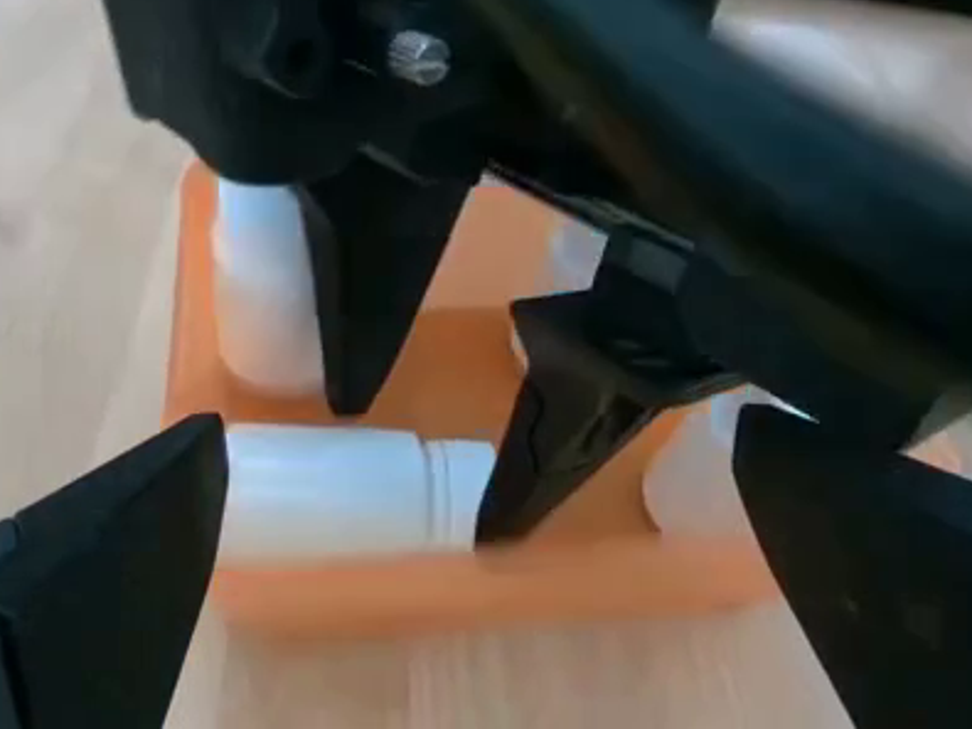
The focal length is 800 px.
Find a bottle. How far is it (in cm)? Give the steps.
Pixel: (338, 491)
Edge pixels: (356, 427), (356, 555)
Size in the image = 555 − 427 = 128 px
Actual size ≈ 3.3 cm
Depth = focal length × actual size / size in the image = 800 × 3.3 / 128 = 20.6 cm
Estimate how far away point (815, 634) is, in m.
0.090
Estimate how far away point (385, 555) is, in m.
0.206
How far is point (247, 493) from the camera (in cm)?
20.1
